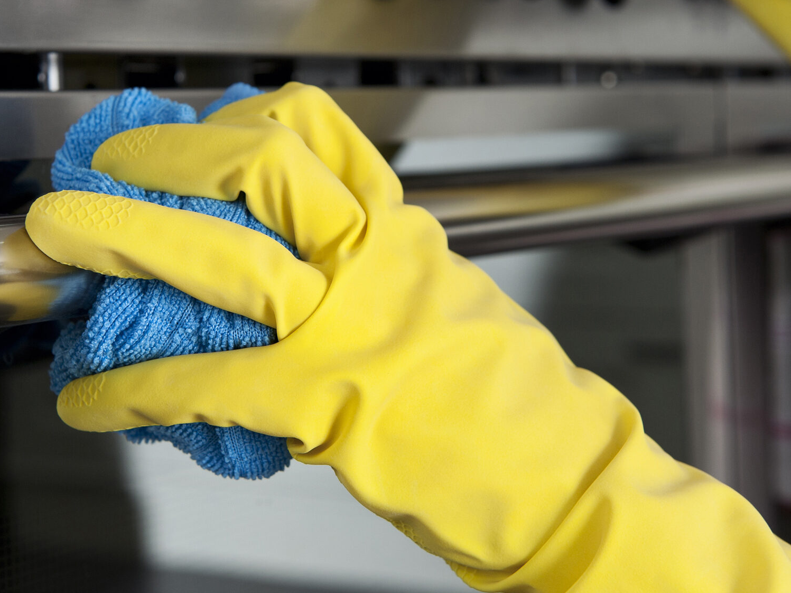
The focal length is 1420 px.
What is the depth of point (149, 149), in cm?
42.8
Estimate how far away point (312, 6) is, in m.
0.562
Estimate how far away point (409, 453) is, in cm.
43.4
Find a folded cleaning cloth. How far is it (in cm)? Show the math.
Position in the image: (156, 301)
Edge pixels: (109, 99), (210, 469)
Size in the image = √((210 − 109)² + (469 − 99)²) = 384 px
True size ≈ 11.5 cm
Distance = focal length × true size ÷ size in the image = 1420 × 11.5 ÷ 384 = 42.5 cm
